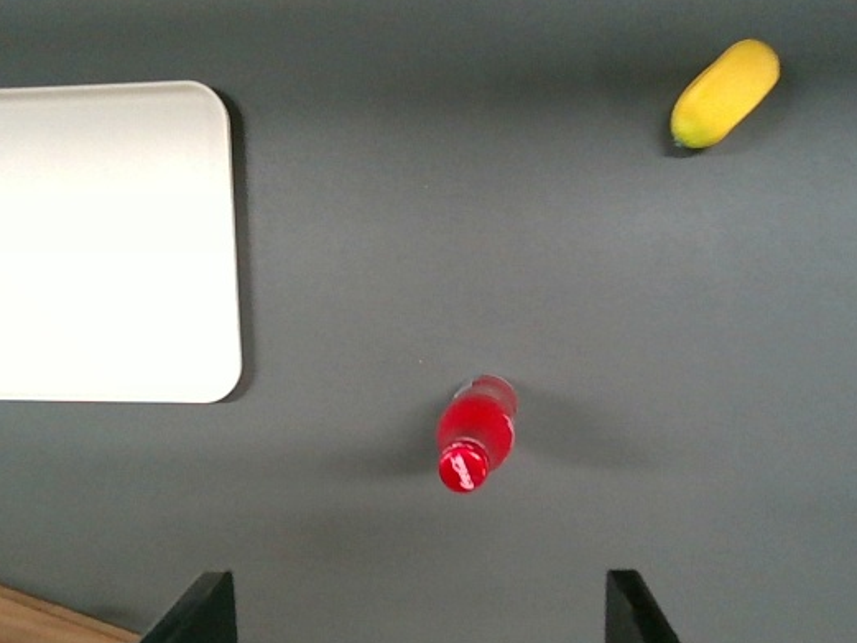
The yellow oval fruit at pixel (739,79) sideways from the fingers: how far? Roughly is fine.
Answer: My estimate is 8 in right.
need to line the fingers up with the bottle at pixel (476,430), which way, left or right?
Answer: The bottle at pixel (476,430)? right.
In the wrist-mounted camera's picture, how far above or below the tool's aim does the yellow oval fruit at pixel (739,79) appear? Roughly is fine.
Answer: Target offset 8 in up.
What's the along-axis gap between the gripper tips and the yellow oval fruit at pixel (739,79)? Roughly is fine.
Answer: 12 in more.
